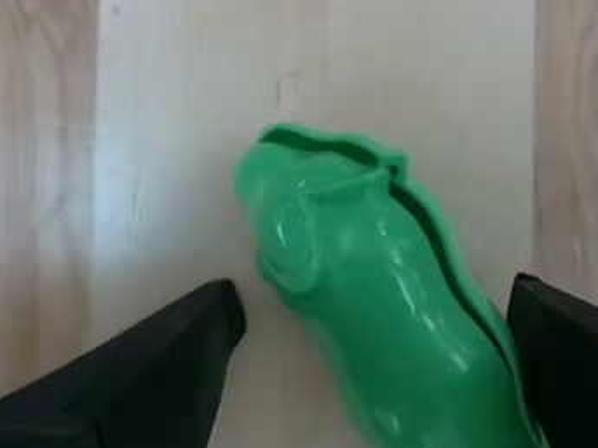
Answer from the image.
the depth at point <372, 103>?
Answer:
100 millimetres.
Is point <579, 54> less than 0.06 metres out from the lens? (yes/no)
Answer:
no
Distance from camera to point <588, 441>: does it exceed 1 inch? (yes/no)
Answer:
yes
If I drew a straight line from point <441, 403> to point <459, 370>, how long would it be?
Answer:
The distance is about 5 millimetres.
